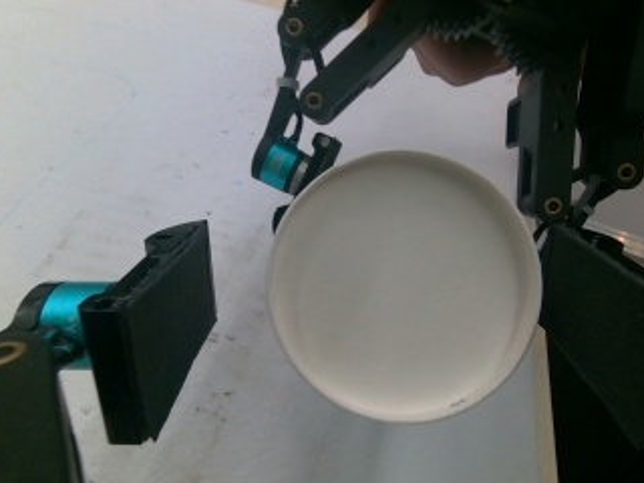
**So how far away from us is the spot at pixel (514, 447) in this picture? Answer in a sentence.**
The camera's distance to the spot at pixel (514, 447) comes out to 0.198 metres.

**Of the spot at pixel (528, 21) and the spot at pixel (490, 403), is the latter farther from the camera?**
Yes

**At what distance from the camera does the spot at pixel (576, 77) appear? Answer in a sentence.**
The camera is separated from the spot at pixel (576, 77) by 0.124 metres.

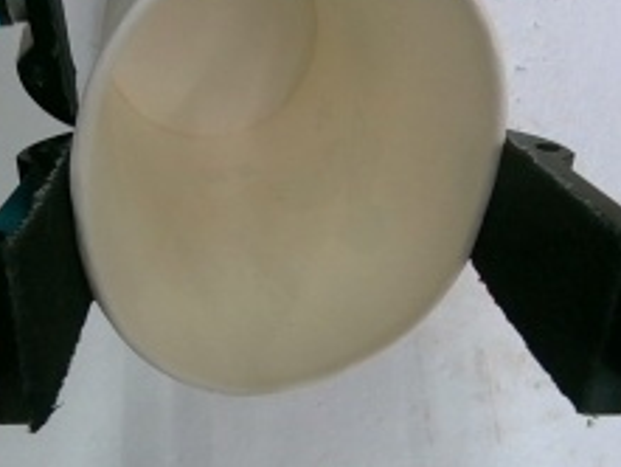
**So how far away from us is the spot at pixel (501, 257) in this picture? Answer in a sentence.**
The camera's distance to the spot at pixel (501, 257) comes out to 0.100 metres.

**Of the spot at pixel (265, 429) and the spot at pixel (7, 381), is the latter farther from the camera?**
No

**At what distance from the camera does the spot at pixel (518, 4) appear? Answer in a sentence.**
The camera is separated from the spot at pixel (518, 4) by 0.237 metres.

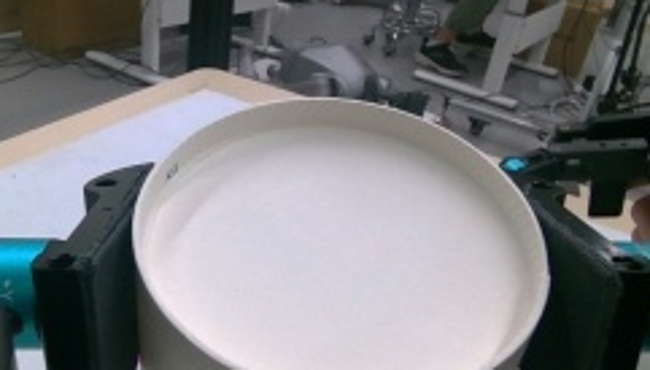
**So how far away from us is the spot at pixel (82, 68) in this picture? Answer in a sentence.**
The camera's distance to the spot at pixel (82, 68) comes out to 2.371 metres.

**Of the spot at pixel (370, 20) and the spot at pixel (360, 49), is the latter farther from the camera?**
No

**At what distance from the camera does the spot at pixel (621, 36) appear? Answer in a sentence.**
The camera is separated from the spot at pixel (621, 36) by 1.717 metres.

